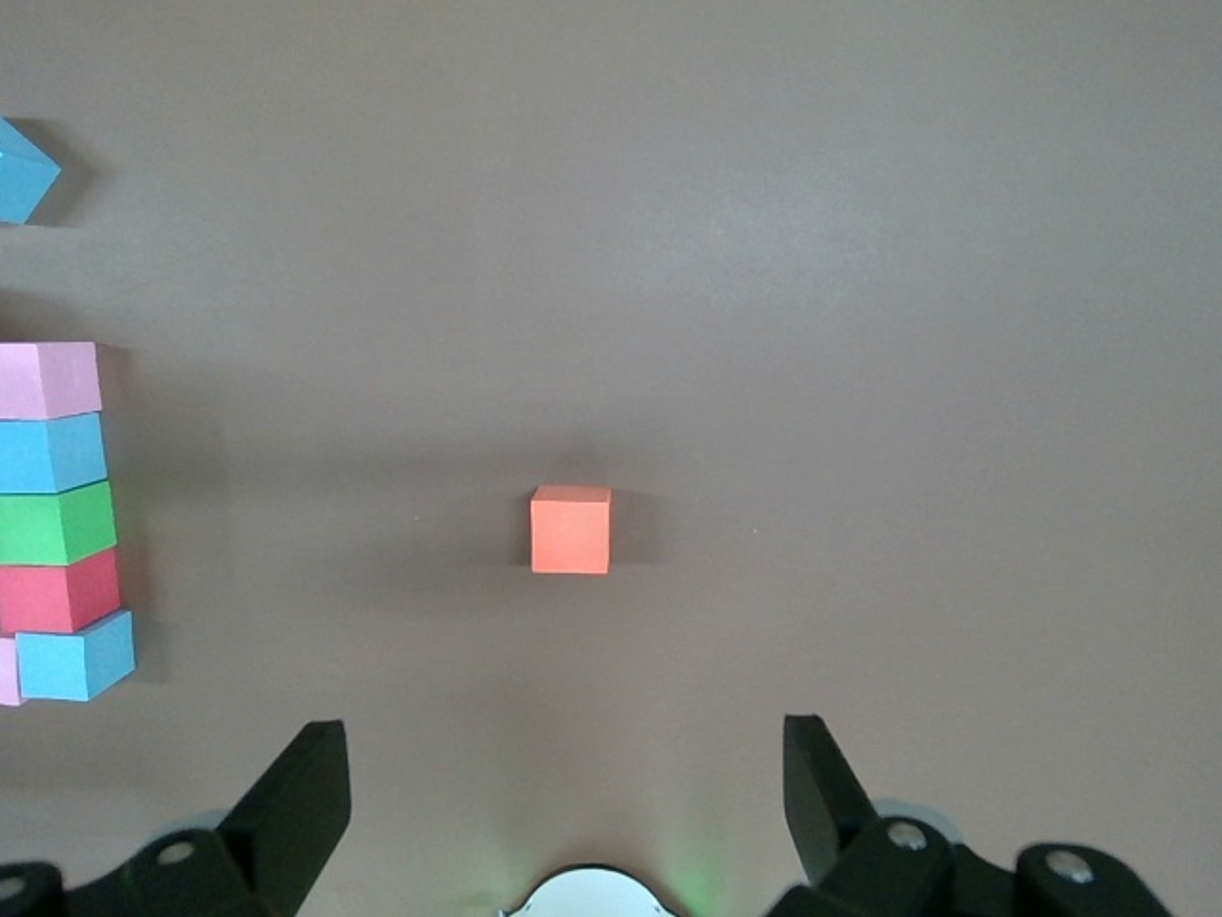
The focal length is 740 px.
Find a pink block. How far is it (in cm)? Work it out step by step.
Location: (48, 381)
Endpoints: (50, 342), (50, 417)
Span in the image = 417 - 342 = 75 px
True span: about 6.0 cm
Distance from the camera = focal length * true span / span in the image = 740 * 6.0 / 75 = 59.2 cm
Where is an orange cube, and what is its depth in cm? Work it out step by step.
Location: (569, 516)
Endpoints: (531, 530), (608, 530)
Span in the image = 608 - 531 = 77 px
True span: about 6.1 cm
Distance from the camera = focal length * true span / span in the image = 740 * 6.1 / 77 = 58.6 cm
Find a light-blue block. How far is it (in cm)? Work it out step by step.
Location: (62, 667)
Endpoints: (71, 634), (86, 700)
Span in the image = sqrt((86 - 71)^2 + (700 - 634)^2) = 68 px
True span: about 5.9 cm
Distance from the camera = focal length * true span / span in the image = 740 * 5.9 / 68 = 64.2 cm
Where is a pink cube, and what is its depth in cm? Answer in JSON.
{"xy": [6, 660], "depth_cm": 62.5}
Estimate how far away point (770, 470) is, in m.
0.638
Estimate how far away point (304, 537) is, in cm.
66.2
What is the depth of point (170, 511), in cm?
66.2
